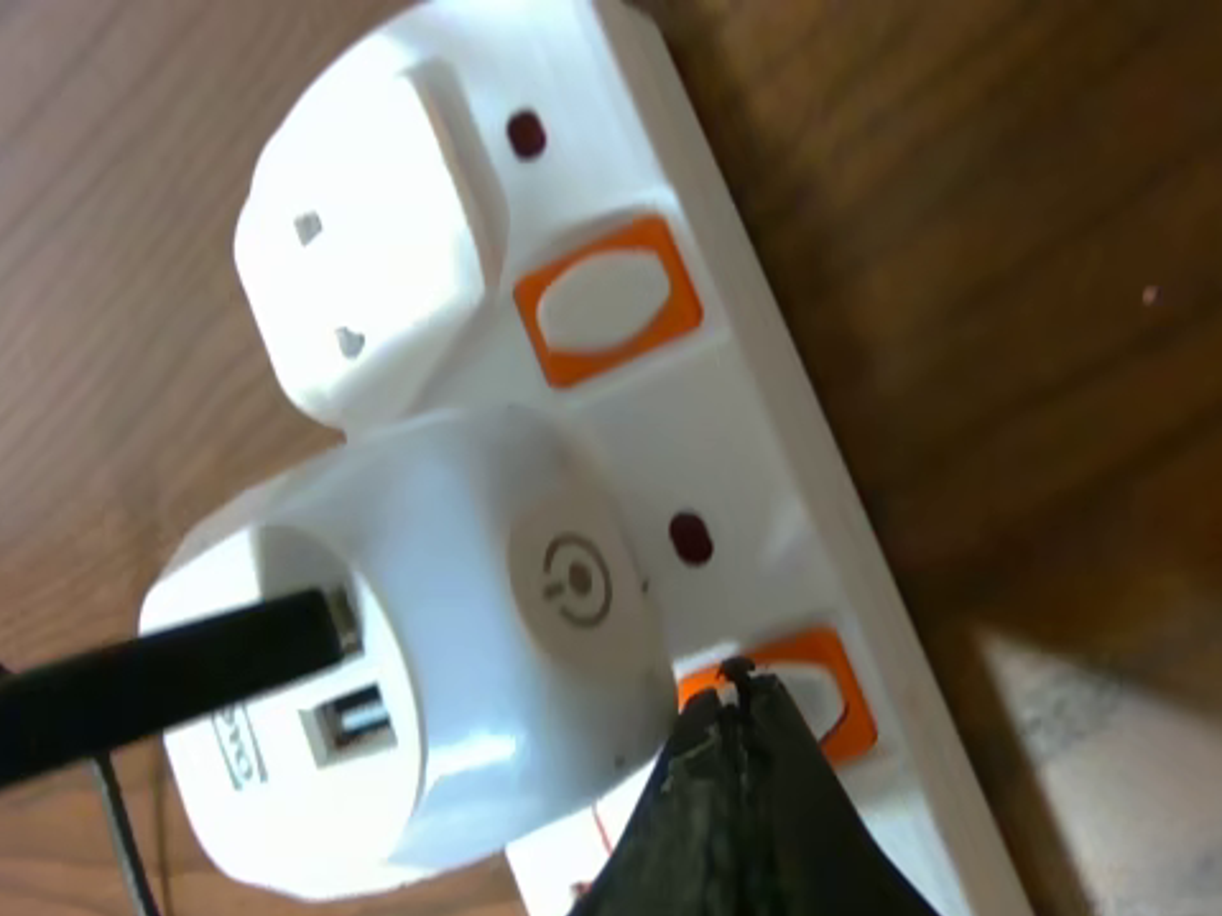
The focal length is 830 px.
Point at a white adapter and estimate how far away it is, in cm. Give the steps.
Location: (366, 779)
Edge pixels: (319, 458), (478, 856)
Apparent size = √((478 - 319)² + (856 - 458)²) = 429 px
Physical size ≈ 4.6 cm
Distance from the camera = focal length · physical size / apparent size = 830 · 4.6 / 429 = 8.9 cm
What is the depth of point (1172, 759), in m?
0.103
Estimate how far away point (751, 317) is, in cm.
11.1
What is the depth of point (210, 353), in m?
0.192
